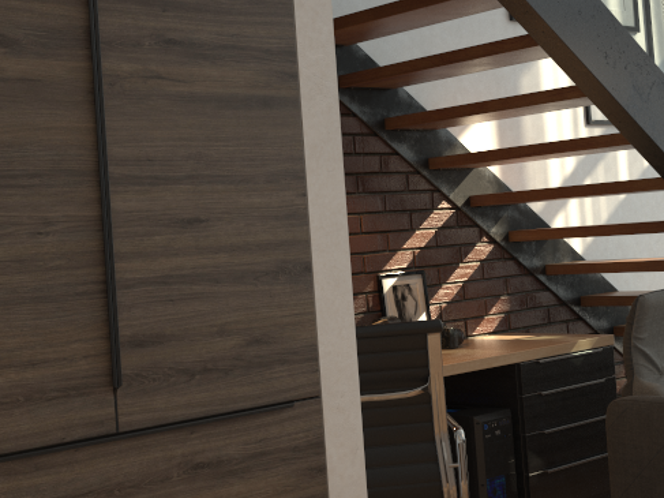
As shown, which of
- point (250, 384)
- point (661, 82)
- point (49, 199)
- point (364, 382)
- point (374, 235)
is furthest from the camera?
point (374, 235)

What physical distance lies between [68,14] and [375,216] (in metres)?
2.63

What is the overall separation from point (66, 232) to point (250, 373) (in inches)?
23.5

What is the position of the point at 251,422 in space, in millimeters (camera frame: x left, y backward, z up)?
(194, -2929, -416)

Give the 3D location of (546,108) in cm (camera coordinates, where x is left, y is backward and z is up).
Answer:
(-84, -471, 55)

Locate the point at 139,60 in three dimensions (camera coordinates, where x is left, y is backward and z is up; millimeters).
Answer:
(441, -2754, 432)

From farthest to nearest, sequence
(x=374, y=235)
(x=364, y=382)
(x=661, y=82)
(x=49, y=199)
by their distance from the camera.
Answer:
1. (x=374, y=235)
2. (x=661, y=82)
3. (x=364, y=382)
4. (x=49, y=199)

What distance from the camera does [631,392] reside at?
161 inches

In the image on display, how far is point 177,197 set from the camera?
2.81 metres

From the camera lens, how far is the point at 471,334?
5482 millimetres

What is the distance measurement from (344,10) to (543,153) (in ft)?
3.37

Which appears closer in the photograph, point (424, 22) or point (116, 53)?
point (116, 53)

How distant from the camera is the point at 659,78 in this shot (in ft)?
14.6

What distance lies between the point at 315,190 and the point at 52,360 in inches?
33.4

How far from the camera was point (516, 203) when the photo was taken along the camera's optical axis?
18.6 ft

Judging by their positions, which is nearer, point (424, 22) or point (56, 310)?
point (56, 310)

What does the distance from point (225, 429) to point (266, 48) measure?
94 cm

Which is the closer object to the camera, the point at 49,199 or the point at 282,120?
the point at 49,199

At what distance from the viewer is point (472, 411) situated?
15.7 feet

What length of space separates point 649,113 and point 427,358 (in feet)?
4.81

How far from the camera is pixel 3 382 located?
2.50 meters

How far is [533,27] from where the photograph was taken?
4.06 meters

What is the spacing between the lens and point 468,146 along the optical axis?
5.52m
